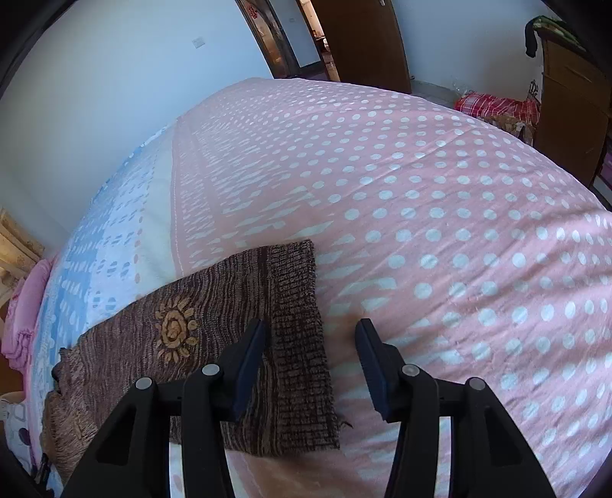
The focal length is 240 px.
**Estimate the camera's range to the sleeve cuff @ [298, 344]. Roughly is fine. Reply in plain English.**
Roughly 13 cm from the viewpoint.

**Camera-to-surface at [347, 329] range? Roughly is fine. Reply in plain English.**
About 13 cm from the camera.

**The surface at [401, 377] is how far from the camera? Roughly is fine. Reply in plain English.**
Depth: 7 cm.

**Next: depth of the surface at [167, 96] minus depth of the surface at [281, 354]. Roughly is fine. Reply in plain English.**
It's 113 cm deeper.

**Ranking the surface at [435, 140] and the surface at [243, 460] by distance from the camera, which comes out farther? Reply in plain English.**
Probably the surface at [435, 140].

**Let me know the depth of the surface at [162, 132]. Roughly is fine. Reply in plain English.**
Looks like 76 cm.

